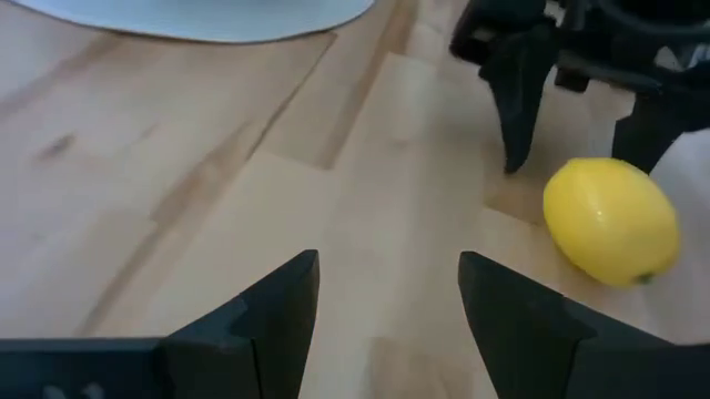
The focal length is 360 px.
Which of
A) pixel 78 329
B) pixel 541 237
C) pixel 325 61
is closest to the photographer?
pixel 78 329

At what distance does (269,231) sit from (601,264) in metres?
0.160

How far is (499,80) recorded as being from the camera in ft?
0.753

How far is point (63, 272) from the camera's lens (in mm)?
146

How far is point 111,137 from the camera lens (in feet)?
0.625

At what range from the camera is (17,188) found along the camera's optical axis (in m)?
0.163

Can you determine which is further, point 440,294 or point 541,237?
point 541,237

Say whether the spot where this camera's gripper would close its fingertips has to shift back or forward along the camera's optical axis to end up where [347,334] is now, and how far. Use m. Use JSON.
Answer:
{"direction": "forward", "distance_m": 0.044}

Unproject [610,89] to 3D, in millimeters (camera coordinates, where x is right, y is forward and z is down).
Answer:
(241, 339, -109)

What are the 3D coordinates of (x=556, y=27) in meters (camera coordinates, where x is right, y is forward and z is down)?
(0.122, 0.218, -0.108)

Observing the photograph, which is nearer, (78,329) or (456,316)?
(78,329)

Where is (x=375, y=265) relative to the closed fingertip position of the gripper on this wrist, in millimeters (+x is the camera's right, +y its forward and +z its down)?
(-2, 67, 12)

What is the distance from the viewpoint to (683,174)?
0.897ft

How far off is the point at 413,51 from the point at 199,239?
23.8 cm

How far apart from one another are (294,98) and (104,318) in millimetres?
163

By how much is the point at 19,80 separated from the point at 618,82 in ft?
1.181

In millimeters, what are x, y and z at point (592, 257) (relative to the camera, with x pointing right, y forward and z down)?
(112, 169, 26)

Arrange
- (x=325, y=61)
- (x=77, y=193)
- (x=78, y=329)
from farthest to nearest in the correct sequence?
(x=325, y=61), (x=77, y=193), (x=78, y=329)

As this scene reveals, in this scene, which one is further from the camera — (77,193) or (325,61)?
(325,61)

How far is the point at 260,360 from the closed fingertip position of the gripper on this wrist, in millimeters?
57

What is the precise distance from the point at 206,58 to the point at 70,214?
5.46 inches

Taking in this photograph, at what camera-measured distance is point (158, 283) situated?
15.1 centimetres

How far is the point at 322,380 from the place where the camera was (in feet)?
0.463

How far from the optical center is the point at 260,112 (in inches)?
8.83

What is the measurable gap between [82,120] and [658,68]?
331 millimetres

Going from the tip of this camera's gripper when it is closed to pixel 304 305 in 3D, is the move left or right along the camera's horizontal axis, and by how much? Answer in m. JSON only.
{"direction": "left", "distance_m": 0.023}

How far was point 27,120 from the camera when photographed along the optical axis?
187mm
